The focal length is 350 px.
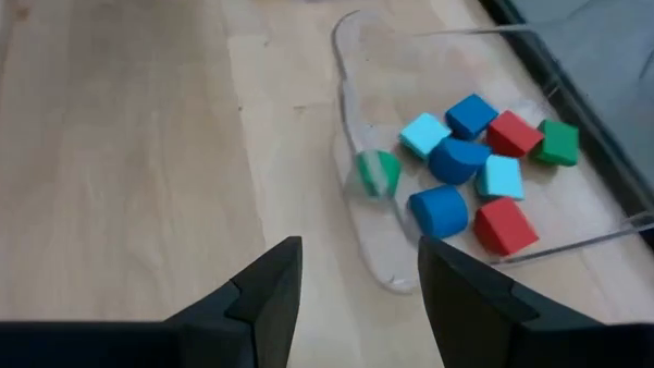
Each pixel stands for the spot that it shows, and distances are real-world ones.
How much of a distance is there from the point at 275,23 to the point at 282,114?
12.1 cm

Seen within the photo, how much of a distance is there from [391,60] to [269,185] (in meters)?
0.187

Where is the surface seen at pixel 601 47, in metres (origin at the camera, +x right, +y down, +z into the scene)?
(0.243, -0.121, 0.312)

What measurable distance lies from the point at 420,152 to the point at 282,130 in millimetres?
117

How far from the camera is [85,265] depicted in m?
0.233

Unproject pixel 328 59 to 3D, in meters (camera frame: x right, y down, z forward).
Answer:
(0.001, -0.123, 0.351)

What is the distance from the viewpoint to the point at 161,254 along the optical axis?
0.793 feet

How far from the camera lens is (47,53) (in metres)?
0.317

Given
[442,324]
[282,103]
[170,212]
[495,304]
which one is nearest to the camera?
[495,304]

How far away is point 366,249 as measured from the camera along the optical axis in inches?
10.16

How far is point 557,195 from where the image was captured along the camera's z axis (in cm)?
29.8

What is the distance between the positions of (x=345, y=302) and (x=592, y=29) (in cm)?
33.0

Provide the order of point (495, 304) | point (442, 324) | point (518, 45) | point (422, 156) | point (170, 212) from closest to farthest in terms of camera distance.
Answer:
point (495, 304), point (442, 324), point (170, 212), point (422, 156), point (518, 45)

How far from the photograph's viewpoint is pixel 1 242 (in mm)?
234

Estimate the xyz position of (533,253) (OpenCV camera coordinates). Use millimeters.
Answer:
(160, 54, 270)

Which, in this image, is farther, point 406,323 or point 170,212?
point 170,212

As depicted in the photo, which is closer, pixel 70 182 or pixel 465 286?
pixel 465 286

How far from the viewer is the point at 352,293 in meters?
0.242

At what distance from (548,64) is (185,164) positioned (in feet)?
1.180

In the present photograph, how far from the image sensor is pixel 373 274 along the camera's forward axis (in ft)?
0.820

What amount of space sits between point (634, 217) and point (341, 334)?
0.859 ft

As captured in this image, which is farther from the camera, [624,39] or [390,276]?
[624,39]

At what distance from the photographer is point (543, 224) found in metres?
0.283
